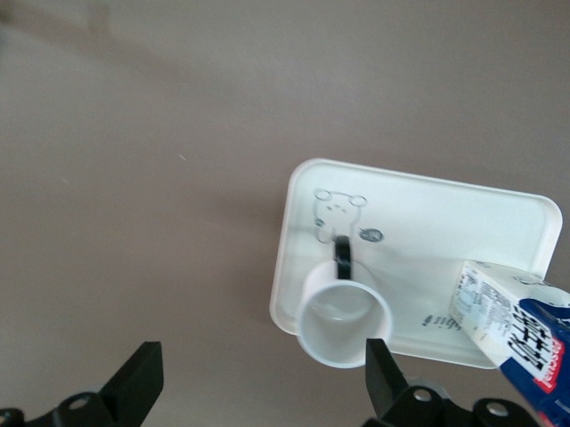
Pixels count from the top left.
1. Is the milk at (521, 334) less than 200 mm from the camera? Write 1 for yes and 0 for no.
0
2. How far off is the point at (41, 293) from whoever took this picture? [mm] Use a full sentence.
The image puts the point at (41, 293) at a depth of 454 mm.
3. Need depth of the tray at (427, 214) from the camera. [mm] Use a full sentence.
The distance from the camera to the tray at (427, 214) is 397 mm.
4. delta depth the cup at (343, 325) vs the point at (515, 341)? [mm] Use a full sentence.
Taking the point at (515, 341) as the reference, the cup at (343, 325) is farther away by 119 mm.
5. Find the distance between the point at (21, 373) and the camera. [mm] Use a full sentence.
The estimated depth of the point at (21, 373) from the camera is 482 mm.
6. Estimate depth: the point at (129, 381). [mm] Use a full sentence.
The depth of the point at (129, 381) is 118 mm.
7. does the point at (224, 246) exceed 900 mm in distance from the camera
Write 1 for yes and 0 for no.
0
